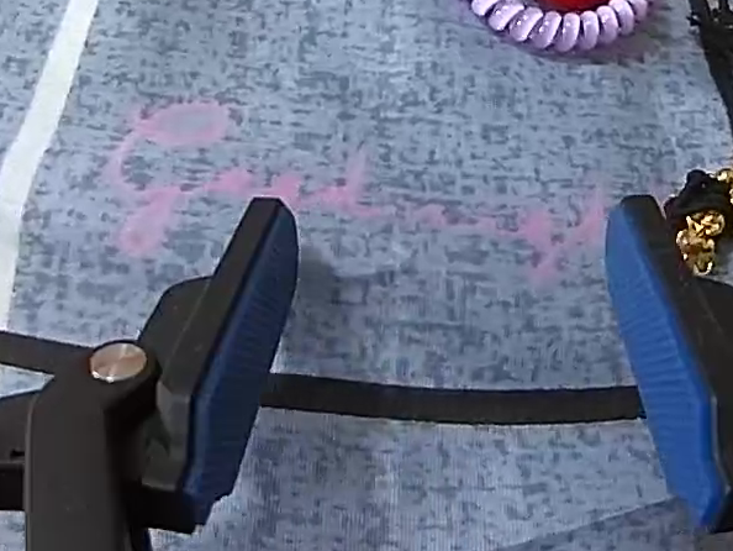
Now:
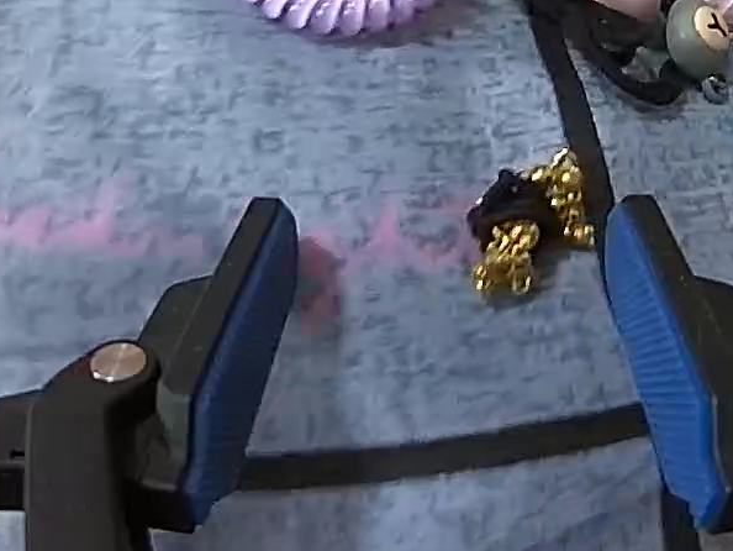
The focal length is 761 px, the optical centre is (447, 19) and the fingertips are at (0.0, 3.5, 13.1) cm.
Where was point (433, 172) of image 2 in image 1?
[631, 171]
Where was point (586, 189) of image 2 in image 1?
out of view
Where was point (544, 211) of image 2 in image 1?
[727, 207]
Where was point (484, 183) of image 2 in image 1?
[673, 183]
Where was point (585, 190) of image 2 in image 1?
out of view
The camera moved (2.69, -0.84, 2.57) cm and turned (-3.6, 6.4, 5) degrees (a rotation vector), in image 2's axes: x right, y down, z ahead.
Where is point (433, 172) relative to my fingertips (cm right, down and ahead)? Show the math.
Match in image 1: (631, 171)
Lens distortion: small
With the camera's turn undone = (631, 171) rotated by (3.6, -6.4, -5) degrees = (552, 107)
Parallax in x = 552 - 433 = 119 px
Pixels from centre = 552 - 447 = 105 px
Depth = (focal length · move right - pixels from centre · move ahead) / parallax = (761 · 2.69 - 105 · 2.57) / 119 = (2047.09 - 269.85) / 119 = 1777.24 / 119 = 14.9 cm
Right of the camera = (x - centre x) · depth / focal length = (433 - 447) · 14.9 / 761 = -0.3 cm
Down from the camera = (y - centre y) · depth / focal length = (172 - 19) · 14.9 / 761 = 3.0 cm
From the fingertips = (right, down, depth) - fingertips = (-0.3, 3.0, 14.9) - (0.0, 3.5, 13.1) = (-0.3, -0.5, 1.8) cm
Between the fingers? no
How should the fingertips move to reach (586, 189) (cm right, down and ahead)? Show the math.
Match in image 1: out of view, so can't triangulate
Depth by eye ≈ 14.3 cm
Right of the camera = (x - centre x) · depth / focal length = (586 - 447) · 14.3 / 761 = 2.6 cm
Down from the camera = (y - centre y) · depth / focal length = (189 - 19) · 14.3 / 761 = 3.2 cm
From the fingertips = (right, down, depth) - fingertips = (2.6, 3.2, 14.3) - (0.0, 3.5, 13.1) = (2.6, -0.3, 1.2) cm
Between the fingers? maybe
